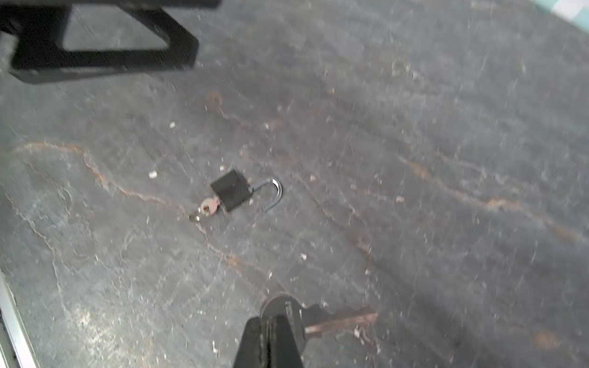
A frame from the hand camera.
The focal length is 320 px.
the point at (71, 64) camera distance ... 0.13m
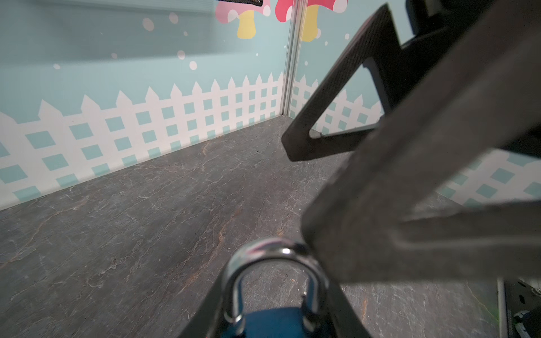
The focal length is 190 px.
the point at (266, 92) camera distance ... 0.76m
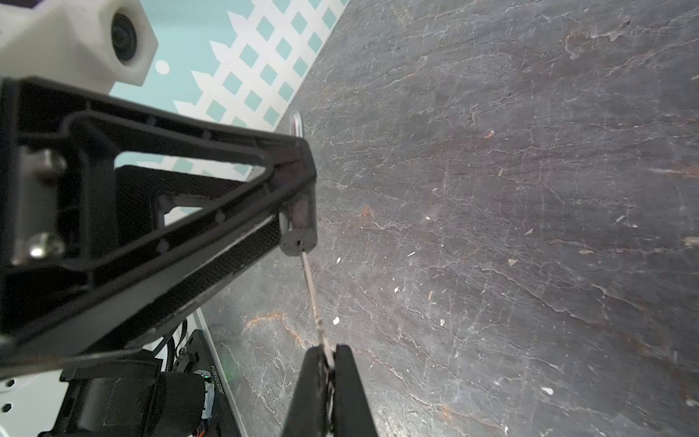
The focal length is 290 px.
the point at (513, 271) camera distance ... 0.22m
